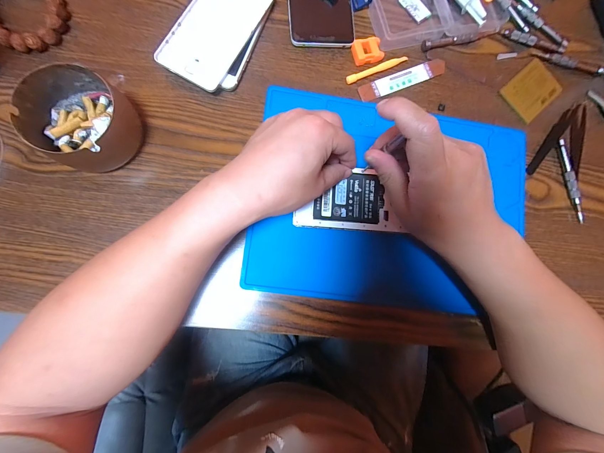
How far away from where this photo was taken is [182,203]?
8.19 inches

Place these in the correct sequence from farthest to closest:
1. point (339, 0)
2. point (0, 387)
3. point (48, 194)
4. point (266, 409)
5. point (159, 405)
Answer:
point (159, 405) > point (266, 409) > point (339, 0) > point (48, 194) > point (0, 387)

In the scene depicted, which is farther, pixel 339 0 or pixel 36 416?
pixel 339 0

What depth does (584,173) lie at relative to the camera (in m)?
0.349

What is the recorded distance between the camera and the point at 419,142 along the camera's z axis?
17.4 centimetres

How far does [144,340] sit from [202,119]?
22.5 cm

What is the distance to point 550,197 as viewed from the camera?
1.065 ft

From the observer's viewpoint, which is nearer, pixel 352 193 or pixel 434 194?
pixel 434 194

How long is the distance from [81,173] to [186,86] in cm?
14.3

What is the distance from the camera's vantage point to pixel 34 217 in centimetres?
26.1

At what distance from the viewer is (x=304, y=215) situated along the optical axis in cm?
27.7

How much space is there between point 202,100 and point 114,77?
94 mm

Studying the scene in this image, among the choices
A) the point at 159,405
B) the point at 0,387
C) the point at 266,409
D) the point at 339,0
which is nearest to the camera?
the point at 0,387

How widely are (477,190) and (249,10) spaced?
1.020 feet

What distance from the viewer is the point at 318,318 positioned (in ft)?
0.912

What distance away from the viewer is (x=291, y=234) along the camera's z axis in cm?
28.2

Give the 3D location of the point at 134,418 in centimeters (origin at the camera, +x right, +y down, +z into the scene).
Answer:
(-28.0, 32.2, 43.4)

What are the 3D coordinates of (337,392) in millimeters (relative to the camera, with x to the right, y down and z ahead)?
(66, 312, 487)

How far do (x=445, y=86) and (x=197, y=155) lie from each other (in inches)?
12.24

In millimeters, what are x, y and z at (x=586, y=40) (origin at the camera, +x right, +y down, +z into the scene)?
(390, -255, 355)

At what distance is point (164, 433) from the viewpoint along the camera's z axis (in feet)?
1.519

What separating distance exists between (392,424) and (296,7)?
2.162ft
